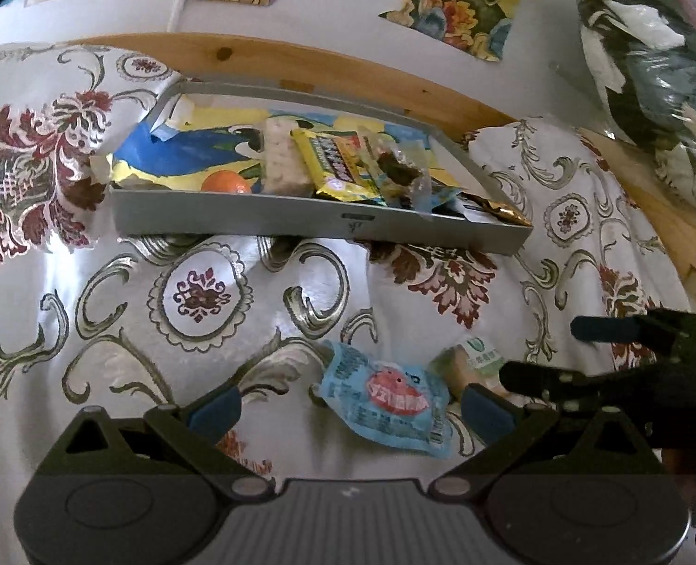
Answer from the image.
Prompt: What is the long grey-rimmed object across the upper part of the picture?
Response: It is a shallow tray with several items in it.

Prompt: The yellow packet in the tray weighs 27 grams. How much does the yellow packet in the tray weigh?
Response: The yellow packet weighs 27 grams.

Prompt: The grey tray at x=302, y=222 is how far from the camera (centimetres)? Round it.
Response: 23

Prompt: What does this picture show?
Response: A robot gripper faces a small packet on a silvery patterned cloth, with a tray of snacks and other items behind it.

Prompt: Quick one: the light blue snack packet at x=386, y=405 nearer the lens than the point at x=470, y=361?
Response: Yes.

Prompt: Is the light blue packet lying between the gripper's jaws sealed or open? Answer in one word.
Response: Sealed

